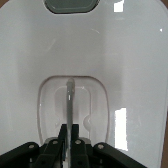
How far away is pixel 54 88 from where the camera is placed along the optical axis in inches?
6.84

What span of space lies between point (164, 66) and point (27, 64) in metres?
0.16

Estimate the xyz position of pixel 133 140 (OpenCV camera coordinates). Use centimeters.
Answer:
(6.3, 7.2, 17.1)

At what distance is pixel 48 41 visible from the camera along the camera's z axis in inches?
6.38

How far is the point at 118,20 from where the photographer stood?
0.15 m

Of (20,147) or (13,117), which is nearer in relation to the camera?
(20,147)

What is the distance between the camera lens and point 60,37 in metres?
0.16

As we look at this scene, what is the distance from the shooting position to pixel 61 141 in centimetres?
11.9

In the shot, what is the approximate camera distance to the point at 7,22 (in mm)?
162

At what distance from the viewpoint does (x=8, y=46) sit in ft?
0.55

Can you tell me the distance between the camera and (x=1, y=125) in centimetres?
18.9

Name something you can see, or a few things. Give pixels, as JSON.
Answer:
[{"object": "clear handle", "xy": [69, 101]}]

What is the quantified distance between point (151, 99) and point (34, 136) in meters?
0.16

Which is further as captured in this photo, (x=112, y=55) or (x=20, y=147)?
(x=112, y=55)

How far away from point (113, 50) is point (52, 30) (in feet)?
0.25

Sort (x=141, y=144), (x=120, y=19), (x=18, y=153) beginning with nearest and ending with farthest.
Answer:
(x=18, y=153) → (x=120, y=19) → (x=141, y=144)

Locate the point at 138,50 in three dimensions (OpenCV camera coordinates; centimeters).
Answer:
(6.0, -3.7, 15.4)

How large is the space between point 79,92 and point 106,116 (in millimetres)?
45
